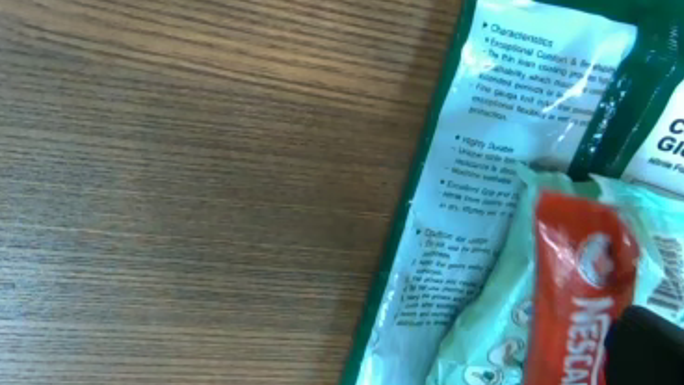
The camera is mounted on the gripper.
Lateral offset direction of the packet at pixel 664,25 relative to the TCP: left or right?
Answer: Right, judging by the image.
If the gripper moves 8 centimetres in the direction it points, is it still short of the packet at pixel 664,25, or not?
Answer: Yes
